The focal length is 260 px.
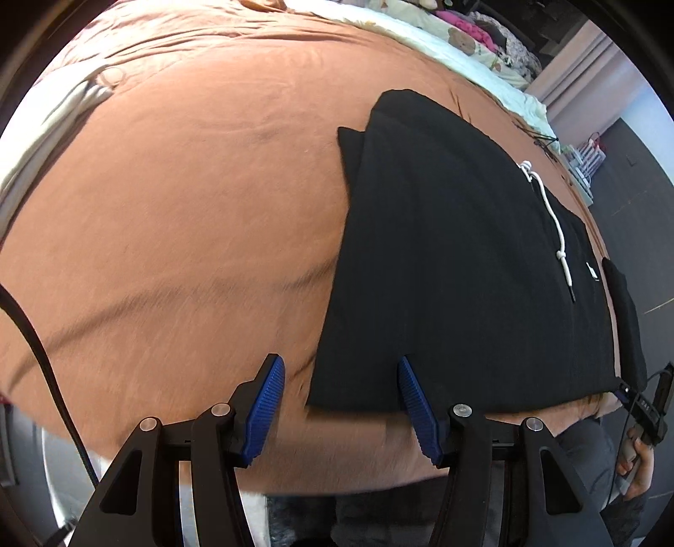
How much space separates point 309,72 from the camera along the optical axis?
0.255 m

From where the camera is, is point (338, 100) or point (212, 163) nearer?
point (212, 163)

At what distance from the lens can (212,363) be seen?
10.8cm

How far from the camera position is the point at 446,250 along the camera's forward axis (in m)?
0.160

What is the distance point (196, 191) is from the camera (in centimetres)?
13.8

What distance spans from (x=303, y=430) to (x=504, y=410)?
13.5 cm

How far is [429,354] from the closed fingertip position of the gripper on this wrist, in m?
0.050

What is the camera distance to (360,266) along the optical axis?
0.140m

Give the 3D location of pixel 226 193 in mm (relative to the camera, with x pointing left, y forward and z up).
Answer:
(71, 145, 63)

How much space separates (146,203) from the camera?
123 millimetres

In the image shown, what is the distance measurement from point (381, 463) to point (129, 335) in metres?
0.145

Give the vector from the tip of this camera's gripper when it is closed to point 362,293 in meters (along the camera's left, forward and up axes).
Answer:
(-0.012, 0.005, 0.035)

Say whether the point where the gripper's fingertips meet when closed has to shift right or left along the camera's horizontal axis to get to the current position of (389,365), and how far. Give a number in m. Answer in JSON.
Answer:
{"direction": "right", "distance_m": 0.026}

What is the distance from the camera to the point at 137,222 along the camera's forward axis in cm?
11.7

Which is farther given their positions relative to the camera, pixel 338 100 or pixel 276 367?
pixel 338 100

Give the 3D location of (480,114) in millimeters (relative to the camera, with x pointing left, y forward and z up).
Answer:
(-331, 432, 421)

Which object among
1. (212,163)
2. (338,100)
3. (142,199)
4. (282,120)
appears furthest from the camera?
(338,100)

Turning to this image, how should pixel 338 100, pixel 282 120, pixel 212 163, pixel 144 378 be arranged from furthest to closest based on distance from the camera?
pixel 338 100, pixel 282 120, pixel 212 163, pixel 144 378

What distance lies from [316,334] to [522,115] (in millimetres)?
1202

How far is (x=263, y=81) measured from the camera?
214 mm

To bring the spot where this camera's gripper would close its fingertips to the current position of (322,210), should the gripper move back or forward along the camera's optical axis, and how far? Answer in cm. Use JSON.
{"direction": "forward", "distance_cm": 3.2}

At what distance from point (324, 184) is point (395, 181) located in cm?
5.1

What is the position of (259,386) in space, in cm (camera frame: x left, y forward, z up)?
(3.0, 8.9, -3.5)

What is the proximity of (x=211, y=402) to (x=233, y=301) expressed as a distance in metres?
0.051

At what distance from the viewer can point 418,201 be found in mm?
167

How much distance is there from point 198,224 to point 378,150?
5.64 inches

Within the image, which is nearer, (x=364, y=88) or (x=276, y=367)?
(x=276, y=367)
